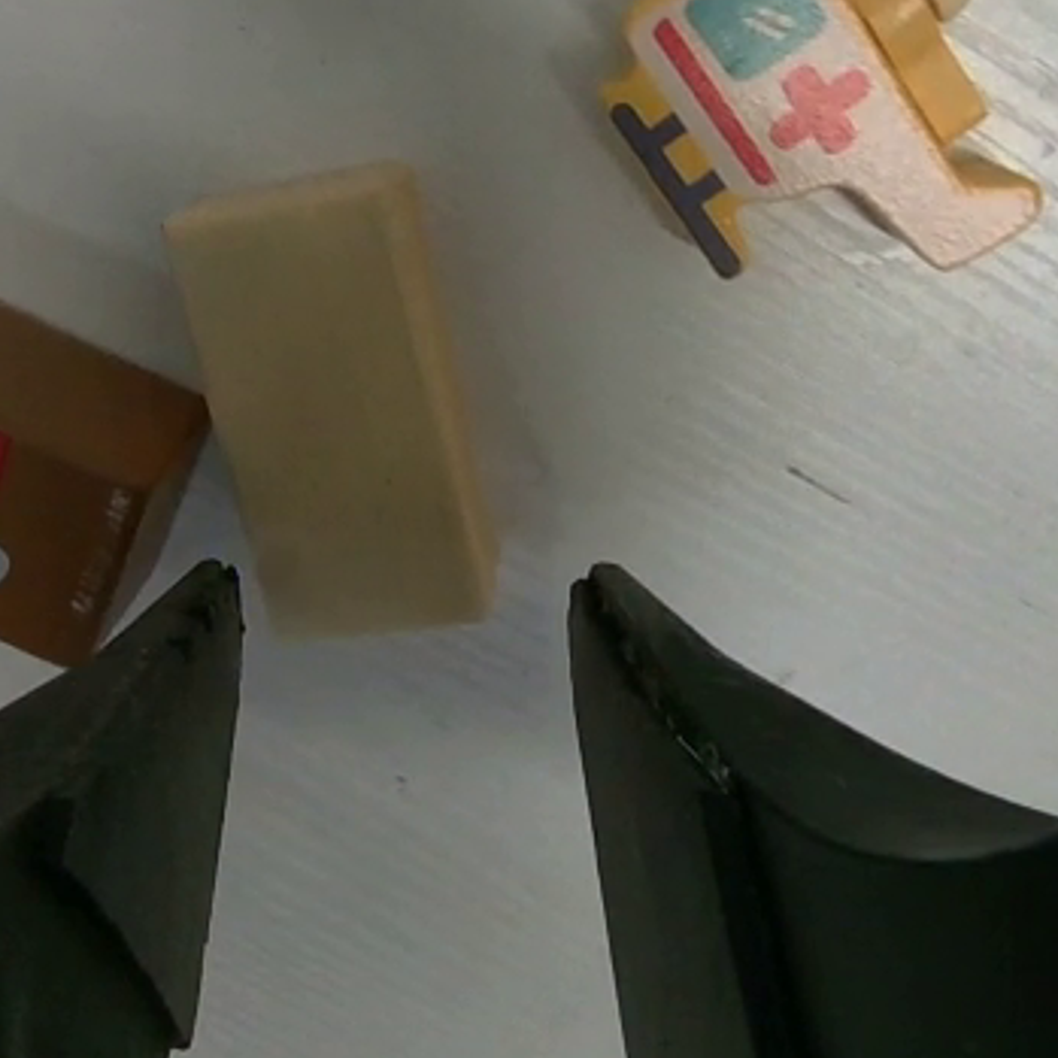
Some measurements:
Query: Across, is the light tan oblong wooden block at (304,274) bigger than 5 cm? Reply YES or NO.
Result: NO
Query: Please tell me the depth of the light tan oblong wooden block at (304,274) as seen from the camera.
Result: 14.1 cm
Query: How much does the light tan oblong wooden block at (304,274) measure along its longest side?
Result: 5.8 cm
